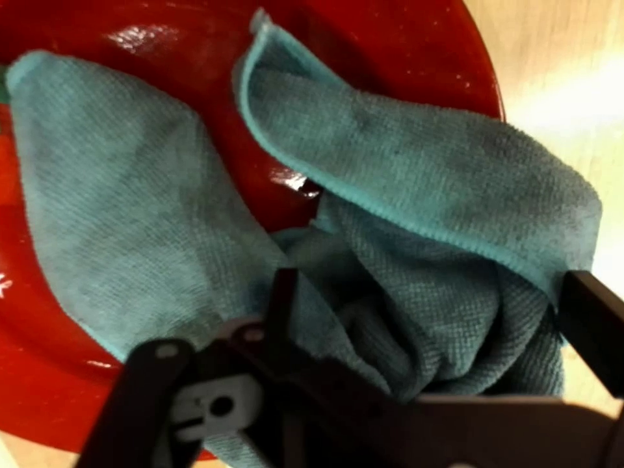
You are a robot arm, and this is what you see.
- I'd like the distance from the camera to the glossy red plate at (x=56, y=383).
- 0.234 metres
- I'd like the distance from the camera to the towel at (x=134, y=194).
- 0.167 metres
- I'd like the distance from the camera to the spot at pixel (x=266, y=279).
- 0.172 metres
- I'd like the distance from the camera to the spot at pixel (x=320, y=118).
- 0.164 metres
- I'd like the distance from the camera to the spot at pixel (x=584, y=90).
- 0.202 metres
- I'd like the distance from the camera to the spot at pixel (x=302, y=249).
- 0.198 metres
